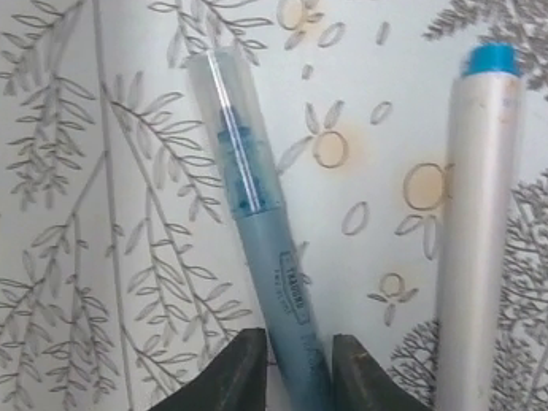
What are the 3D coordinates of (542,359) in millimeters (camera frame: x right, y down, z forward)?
(64, 36, 141)

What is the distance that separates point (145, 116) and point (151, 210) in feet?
0.077

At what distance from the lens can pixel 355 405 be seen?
3.69 inches

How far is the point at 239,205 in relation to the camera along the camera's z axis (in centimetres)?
14.9

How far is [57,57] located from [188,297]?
0.069 meters

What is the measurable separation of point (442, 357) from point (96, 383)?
89mm

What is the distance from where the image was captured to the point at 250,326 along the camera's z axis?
0.506ft

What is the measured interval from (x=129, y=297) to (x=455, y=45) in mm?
101

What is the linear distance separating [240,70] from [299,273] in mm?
51

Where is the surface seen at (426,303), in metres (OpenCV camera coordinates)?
(0.037, 0.024, 0.147)

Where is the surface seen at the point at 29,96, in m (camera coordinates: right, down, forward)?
(-0.063, -0.028, 0.166)

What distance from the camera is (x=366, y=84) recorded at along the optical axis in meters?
0.150

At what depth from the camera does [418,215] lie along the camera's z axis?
0.147 meters

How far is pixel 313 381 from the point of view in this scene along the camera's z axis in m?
0.148

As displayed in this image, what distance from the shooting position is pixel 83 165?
6.41 inches

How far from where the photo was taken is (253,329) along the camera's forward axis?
0.150 m

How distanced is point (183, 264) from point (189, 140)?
31 mm

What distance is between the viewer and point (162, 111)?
0.522 feet
